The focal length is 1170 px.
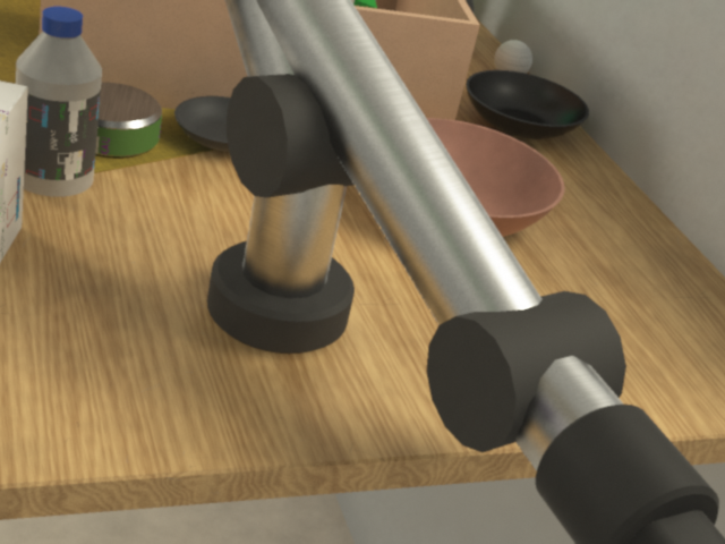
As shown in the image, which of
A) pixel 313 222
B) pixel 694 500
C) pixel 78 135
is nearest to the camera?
pixel 694 500

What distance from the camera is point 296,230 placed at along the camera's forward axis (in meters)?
0.79

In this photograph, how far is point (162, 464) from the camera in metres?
0.70

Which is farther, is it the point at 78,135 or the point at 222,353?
the point at 78,135

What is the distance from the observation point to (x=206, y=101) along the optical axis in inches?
42.96

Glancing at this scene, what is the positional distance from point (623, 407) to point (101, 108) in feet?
1.85

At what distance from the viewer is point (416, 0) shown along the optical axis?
4.284ft

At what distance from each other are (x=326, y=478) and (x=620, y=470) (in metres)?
0.22

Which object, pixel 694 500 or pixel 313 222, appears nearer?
pixel 694 500

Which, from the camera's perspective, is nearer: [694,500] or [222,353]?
[694,500]

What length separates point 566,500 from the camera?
1.994 feet

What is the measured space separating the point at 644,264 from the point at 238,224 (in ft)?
1.17

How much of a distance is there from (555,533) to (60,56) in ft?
2.53

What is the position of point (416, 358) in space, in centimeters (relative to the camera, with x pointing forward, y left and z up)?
(84.6, -3.9, -6.2)

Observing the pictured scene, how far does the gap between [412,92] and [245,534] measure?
3.261ft

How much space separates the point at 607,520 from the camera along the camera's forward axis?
22.98 inches

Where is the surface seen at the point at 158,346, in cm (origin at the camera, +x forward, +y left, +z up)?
(79.9, 14.0, -5.1)

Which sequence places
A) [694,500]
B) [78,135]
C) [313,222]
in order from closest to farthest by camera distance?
1. [694,500]
2. [313,222]
3. [78,135]

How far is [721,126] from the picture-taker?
1.04 meters

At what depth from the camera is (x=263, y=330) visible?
0.81 meters

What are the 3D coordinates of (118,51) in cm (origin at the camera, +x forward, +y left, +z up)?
(106.4, 22.2, 20.1)

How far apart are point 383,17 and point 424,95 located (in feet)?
0.30

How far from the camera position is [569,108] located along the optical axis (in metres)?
1.24
